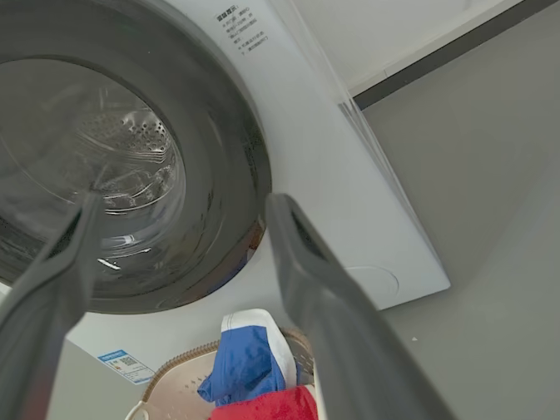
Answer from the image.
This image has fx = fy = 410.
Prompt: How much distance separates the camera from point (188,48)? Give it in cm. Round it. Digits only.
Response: 34

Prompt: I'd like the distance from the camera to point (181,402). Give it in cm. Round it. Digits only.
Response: 65

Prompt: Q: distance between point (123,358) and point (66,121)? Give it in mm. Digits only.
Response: 487

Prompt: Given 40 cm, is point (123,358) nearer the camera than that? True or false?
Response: False

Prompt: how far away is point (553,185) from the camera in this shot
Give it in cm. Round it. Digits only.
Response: 70

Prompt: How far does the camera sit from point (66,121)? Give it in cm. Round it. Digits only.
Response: 46

